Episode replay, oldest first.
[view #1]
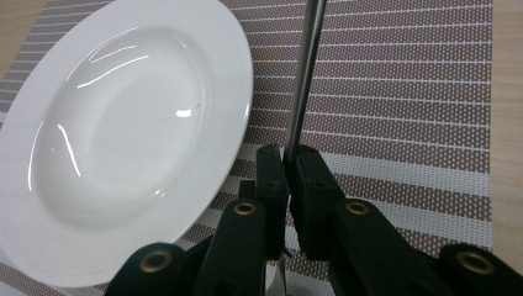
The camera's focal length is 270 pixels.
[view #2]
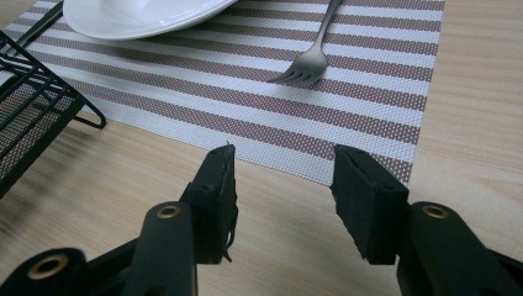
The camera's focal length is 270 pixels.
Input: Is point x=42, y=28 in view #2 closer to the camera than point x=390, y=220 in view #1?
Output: Nope.
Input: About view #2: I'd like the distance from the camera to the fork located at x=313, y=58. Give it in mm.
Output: 183 mm.
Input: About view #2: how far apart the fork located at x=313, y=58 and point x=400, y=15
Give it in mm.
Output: 74 mm.
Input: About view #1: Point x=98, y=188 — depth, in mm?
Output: 194 mm.
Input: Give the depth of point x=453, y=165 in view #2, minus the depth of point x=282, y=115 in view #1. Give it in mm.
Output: -44 mm.
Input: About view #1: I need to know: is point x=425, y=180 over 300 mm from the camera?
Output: Nope.
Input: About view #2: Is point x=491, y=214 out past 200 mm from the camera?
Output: Nope.
